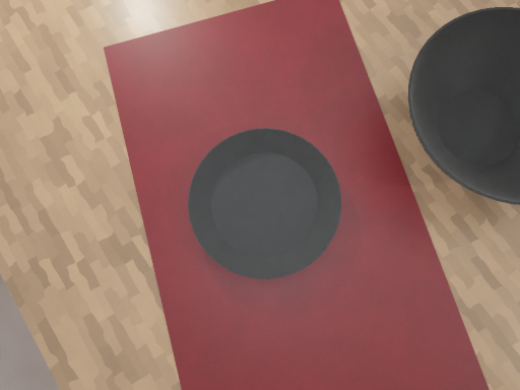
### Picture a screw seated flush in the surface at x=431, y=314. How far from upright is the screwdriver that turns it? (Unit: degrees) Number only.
0

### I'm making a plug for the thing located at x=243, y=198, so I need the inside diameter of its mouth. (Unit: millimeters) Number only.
183

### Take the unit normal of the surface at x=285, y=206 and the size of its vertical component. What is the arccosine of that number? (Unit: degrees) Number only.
0

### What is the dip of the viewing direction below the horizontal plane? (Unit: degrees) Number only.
78

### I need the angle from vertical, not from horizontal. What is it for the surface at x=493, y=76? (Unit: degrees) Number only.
46

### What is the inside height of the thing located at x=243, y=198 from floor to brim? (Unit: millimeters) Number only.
19

